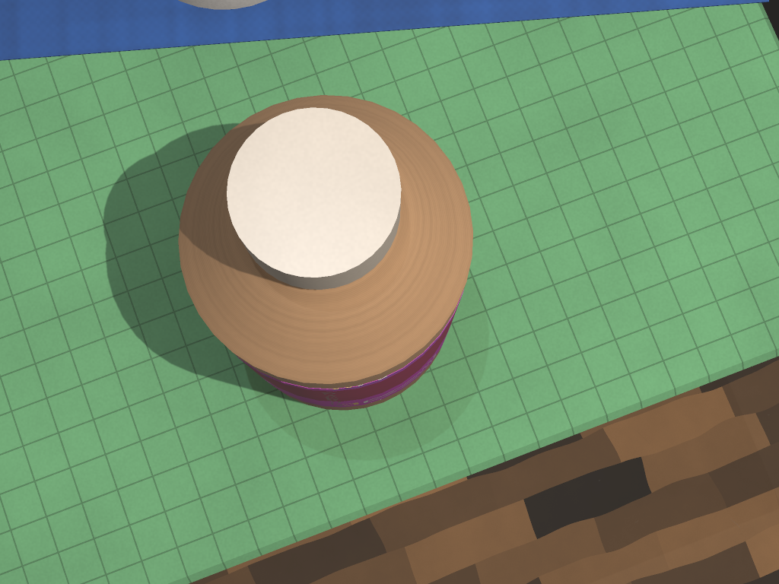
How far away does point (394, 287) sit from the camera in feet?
0.747

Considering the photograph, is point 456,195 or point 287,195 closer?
point 287,195

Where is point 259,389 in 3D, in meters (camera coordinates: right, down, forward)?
(-0.035, 0.027, 0.328)

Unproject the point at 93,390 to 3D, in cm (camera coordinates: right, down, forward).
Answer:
(-8.0, 2.7, 32.8)

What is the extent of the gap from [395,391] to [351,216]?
0.110 m

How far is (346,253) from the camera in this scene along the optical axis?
206 mm

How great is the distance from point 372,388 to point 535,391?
7.3cm

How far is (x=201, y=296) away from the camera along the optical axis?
24.0cm

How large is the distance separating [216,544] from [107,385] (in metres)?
0.052

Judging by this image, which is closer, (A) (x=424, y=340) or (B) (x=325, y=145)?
(B) (x=325, y=145)

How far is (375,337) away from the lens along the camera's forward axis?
234mm

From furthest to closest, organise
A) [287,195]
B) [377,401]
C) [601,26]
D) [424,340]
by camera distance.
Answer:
1. [601,26]
2. [377,401]
3. [424,340]
4. [287,195]

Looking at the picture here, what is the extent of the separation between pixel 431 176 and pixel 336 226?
38 mm

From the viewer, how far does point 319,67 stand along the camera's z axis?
34.3 cm

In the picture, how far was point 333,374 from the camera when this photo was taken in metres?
0.239

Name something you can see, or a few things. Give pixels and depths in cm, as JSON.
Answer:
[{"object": "bottle", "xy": [328, 249], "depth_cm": 20.6}]

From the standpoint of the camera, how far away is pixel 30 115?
0.340 m

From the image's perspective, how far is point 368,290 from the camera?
0.224m
